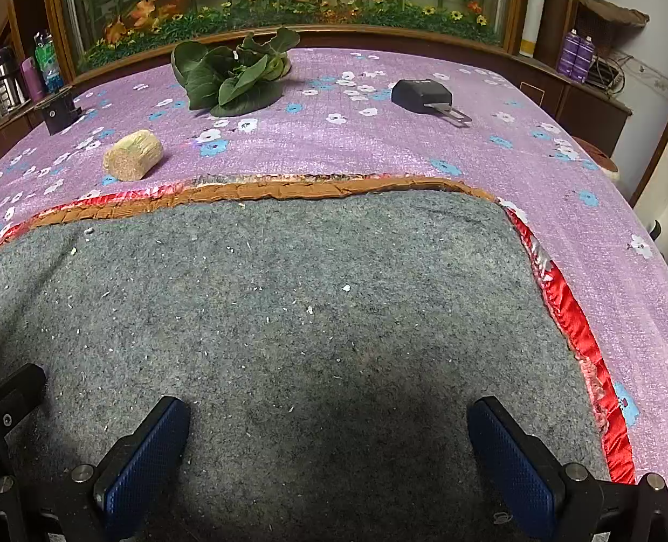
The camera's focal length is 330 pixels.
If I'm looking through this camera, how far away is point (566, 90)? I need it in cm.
That's 91.2 centimetres.
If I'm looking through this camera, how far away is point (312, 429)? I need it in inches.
It's 4.1 inches away.
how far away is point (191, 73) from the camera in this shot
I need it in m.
It's about 0.267 metres away.
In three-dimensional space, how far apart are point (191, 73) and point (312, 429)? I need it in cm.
It comes to 33.1 centimetres.
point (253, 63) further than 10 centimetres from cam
Yes
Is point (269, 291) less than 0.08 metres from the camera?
No
